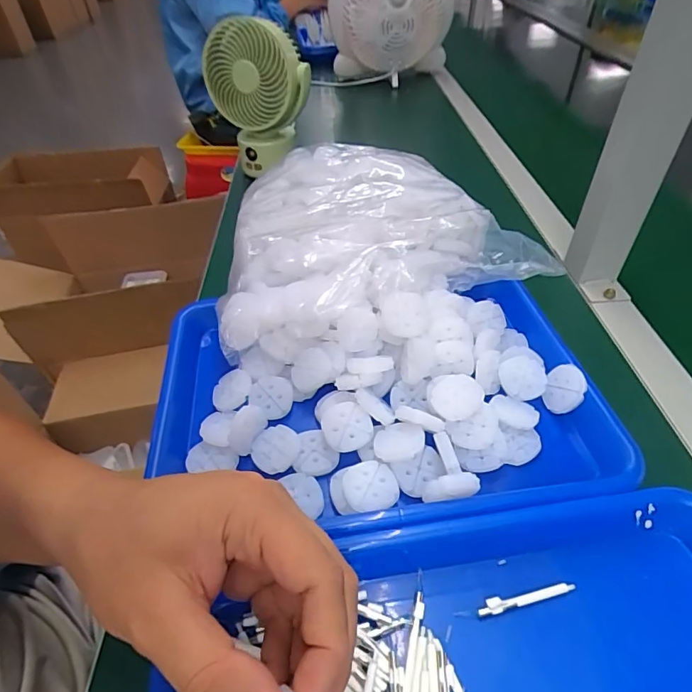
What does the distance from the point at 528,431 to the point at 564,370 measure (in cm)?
6.1

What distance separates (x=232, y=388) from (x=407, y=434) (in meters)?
0.148

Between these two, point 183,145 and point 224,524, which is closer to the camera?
point 224,524

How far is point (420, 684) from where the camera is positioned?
23.4 cm

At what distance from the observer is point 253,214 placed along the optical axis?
483 mm

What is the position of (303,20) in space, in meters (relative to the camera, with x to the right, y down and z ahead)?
(-0.118, -0.889, 1.261)

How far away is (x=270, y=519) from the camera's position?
7.49 inches

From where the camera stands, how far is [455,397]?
0.338 m

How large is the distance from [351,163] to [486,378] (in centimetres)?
31.4

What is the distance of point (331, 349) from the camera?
1.246 ft

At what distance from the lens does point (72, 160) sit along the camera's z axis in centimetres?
121.7

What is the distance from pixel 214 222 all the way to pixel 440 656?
40.00 inches

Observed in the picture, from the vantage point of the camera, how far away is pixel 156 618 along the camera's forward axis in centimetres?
17.5

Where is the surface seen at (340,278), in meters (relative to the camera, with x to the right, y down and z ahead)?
(-0.004, -0.053, 0.363)

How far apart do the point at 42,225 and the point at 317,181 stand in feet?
3.264

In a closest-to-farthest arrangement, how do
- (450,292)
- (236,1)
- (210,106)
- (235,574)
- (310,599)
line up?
(310,599), (235,574), (450,292), (236,1), (210,106)

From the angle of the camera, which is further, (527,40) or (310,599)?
(527,40)

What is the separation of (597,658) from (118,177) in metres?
1.348

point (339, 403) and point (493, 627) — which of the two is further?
point (339, 403)

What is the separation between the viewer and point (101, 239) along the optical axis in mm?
1147

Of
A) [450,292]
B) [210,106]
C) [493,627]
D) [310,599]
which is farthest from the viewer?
[210,106]

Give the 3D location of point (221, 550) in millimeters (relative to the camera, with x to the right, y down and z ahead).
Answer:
(-52, 86, 189)

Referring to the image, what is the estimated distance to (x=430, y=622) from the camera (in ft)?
0.858
